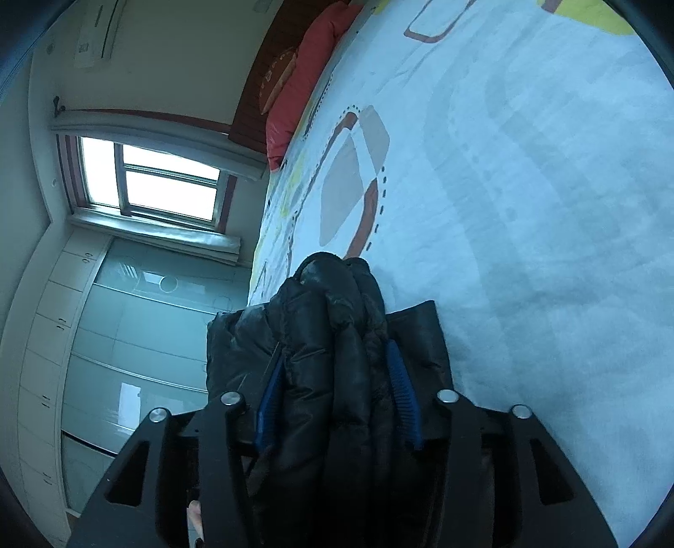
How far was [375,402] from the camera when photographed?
0.307 ft

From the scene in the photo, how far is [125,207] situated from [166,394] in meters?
1.932

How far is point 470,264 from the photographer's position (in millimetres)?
98

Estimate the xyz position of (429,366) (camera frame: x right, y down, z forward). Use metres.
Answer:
(0.036, 0.034, 0.099)

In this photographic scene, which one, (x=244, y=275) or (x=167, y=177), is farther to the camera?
(x=244, y=275)

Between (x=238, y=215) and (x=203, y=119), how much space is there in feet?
3.139

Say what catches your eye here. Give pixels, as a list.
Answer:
- window (156, 181)

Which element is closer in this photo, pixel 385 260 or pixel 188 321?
pixel 385 260

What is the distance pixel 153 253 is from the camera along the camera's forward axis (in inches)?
88.31

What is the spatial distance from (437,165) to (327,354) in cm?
11.3

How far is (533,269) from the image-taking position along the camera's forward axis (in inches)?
2.73

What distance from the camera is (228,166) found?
5.213ft

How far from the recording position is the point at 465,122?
107 mm

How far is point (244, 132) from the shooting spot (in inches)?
58.37

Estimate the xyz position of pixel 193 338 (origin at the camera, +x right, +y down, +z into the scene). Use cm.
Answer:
(-132.1, 48.9, 202.7)

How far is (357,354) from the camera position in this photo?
0.102 m

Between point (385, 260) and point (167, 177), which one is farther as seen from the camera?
point (167, 177)

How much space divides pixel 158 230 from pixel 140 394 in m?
1.533
